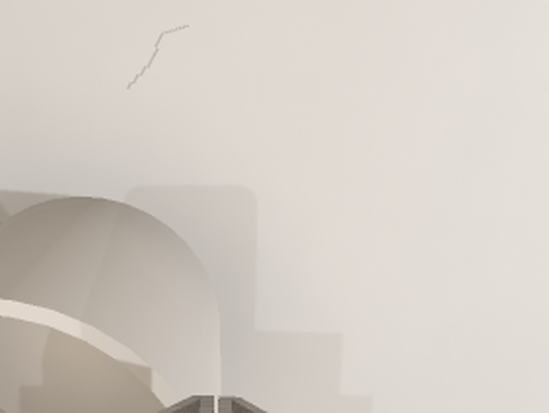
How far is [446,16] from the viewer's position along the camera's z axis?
0.20 meters

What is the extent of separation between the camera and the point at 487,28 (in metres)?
0.20

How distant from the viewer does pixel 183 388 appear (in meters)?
0.12

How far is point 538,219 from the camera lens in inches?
8.52

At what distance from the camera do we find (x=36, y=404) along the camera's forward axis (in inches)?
8.29

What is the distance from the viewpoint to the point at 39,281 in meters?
0.12
